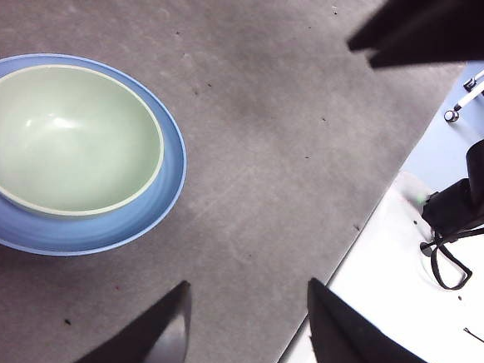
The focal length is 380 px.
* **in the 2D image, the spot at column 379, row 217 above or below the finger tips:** Above
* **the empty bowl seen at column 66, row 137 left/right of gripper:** Left
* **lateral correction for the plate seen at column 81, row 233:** Left
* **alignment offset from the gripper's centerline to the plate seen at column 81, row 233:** Left: 12 cm / down: 5 cm
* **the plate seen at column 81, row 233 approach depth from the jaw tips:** 15 cm
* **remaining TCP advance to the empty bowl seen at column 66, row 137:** 23 cm
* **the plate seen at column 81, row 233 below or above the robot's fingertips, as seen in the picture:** Above
